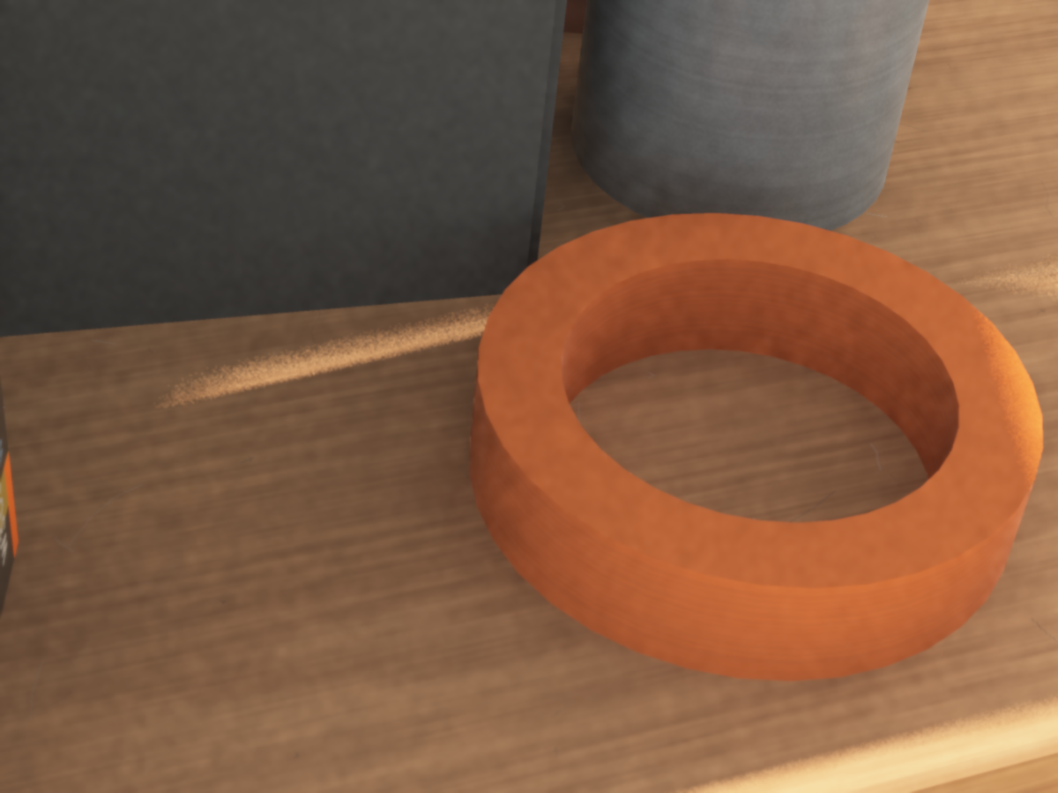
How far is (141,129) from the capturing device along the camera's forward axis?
1.288 ft

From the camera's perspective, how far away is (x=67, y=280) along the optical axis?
0.41 m

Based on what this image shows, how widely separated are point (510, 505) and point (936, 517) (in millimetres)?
77

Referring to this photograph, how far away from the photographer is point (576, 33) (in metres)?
0.53

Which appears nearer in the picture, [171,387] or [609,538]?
[609,538]

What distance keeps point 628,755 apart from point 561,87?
8.19 inches

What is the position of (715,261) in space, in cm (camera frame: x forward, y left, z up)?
(41.8, -3.8, 2.8)

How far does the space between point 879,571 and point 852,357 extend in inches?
3.14

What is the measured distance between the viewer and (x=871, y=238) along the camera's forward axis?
1.540 feet

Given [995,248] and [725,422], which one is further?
[995,248]

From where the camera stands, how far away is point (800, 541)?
358mm

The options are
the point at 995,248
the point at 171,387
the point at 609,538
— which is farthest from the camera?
the point at 995,248

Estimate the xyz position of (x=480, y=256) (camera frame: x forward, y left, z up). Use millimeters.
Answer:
(434, 10, 30)

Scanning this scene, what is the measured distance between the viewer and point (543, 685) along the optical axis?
36.0 centimetres

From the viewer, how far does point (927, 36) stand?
54.0 cm

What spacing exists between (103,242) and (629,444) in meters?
0.11

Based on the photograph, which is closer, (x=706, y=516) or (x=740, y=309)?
(x=706, y=516)

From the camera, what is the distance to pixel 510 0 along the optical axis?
1.291 ft

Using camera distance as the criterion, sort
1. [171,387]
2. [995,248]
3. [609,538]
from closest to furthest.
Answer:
1. [609,538]
2. [171,387]
3. [995,248]

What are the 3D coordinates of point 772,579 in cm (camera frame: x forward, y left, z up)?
(35.1, -4.2, -3.1)

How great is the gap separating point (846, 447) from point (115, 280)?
15.1 centimetres

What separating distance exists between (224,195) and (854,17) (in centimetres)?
13.6

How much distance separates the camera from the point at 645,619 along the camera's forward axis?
0.36m
